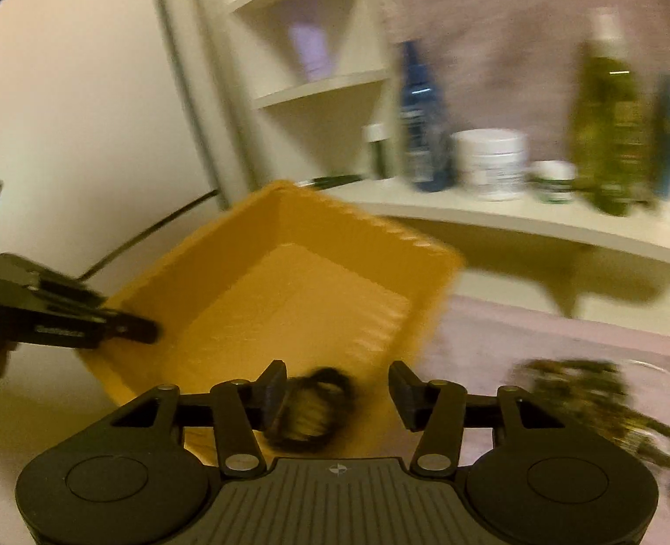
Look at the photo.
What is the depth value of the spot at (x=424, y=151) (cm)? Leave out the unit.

30

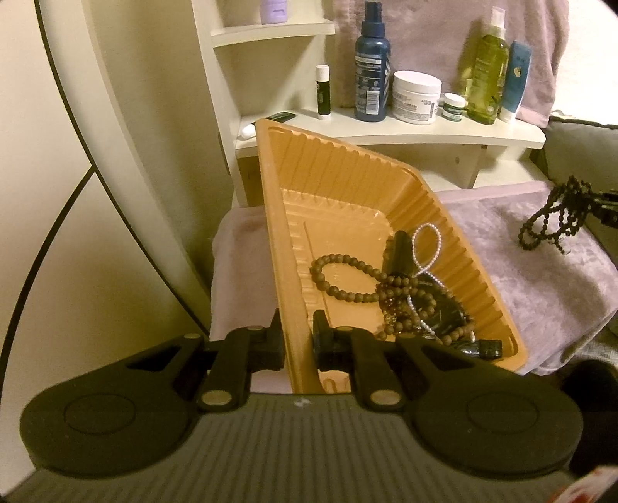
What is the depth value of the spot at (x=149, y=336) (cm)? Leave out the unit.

46

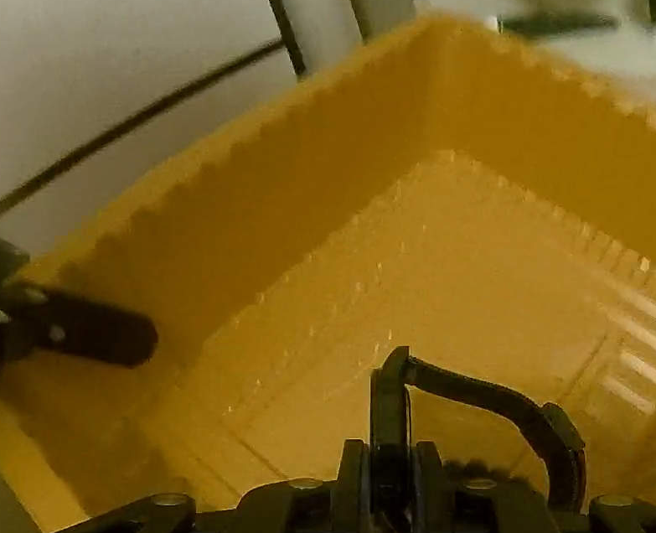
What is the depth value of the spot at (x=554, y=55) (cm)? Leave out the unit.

27

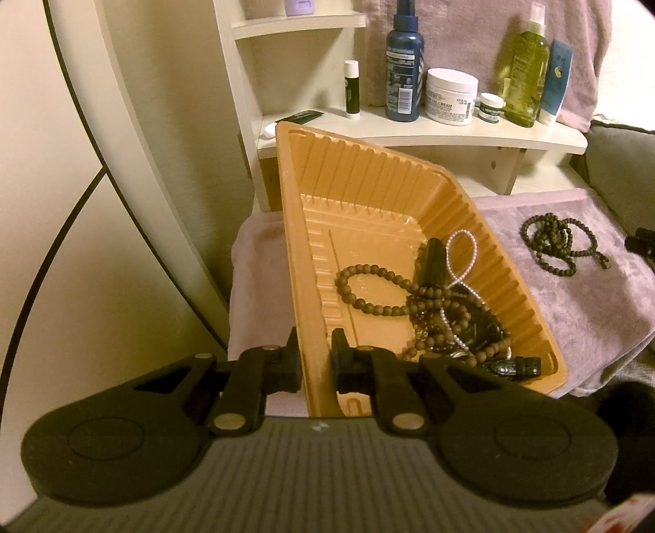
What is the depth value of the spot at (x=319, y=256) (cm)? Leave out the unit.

26

